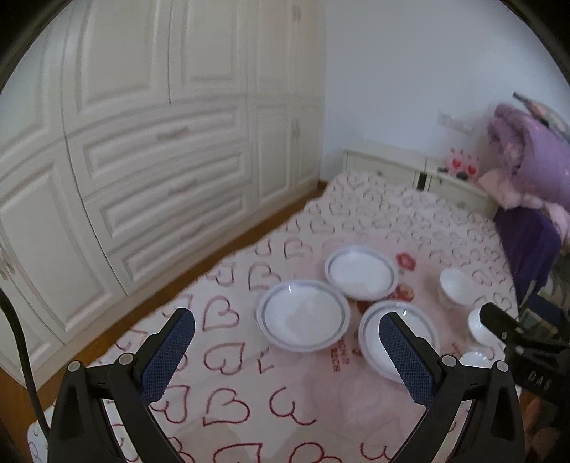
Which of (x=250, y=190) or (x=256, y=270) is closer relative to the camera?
(x=256, y=270)

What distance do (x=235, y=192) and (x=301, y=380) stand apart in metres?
0.905

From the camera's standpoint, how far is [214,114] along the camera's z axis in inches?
30.40

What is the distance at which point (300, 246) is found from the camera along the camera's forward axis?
2.142 feet

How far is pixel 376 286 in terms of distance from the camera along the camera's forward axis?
0.531 metres

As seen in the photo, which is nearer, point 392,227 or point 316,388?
point 316,388

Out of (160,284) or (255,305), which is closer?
(255,305)

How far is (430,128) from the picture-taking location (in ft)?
3.500

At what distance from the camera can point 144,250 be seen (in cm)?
75.0

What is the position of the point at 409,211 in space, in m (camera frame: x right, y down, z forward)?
(0.477, -0.137, 0.791)

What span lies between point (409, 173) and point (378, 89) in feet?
2.233

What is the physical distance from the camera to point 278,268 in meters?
0.584

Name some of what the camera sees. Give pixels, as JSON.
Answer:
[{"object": "wooden floor strip", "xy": [214, 256]}]

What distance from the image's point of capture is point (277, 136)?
113.2 centimetres

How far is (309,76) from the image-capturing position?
1.117m

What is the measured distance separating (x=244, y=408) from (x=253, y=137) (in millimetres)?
1069

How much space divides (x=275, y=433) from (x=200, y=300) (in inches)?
13.03

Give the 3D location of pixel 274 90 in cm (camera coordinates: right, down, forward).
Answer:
(-7.0, -80.6, 96.2)
